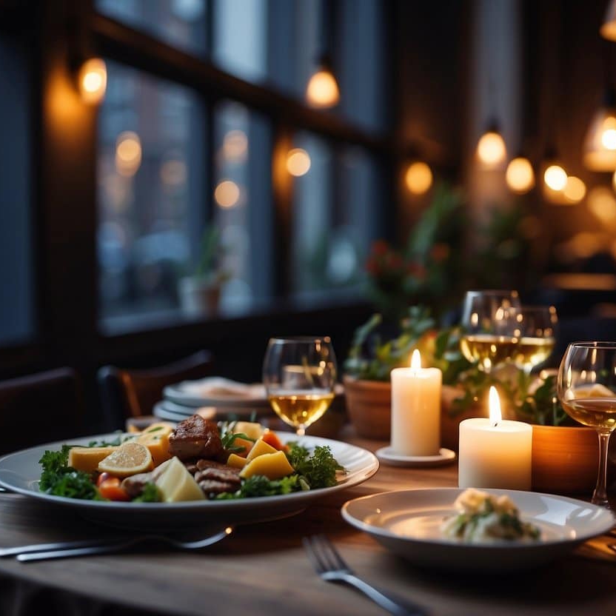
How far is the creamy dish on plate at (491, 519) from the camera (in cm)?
95.7
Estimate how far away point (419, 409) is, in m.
1.481
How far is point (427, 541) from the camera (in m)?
1.039
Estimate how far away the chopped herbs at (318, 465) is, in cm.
118.0
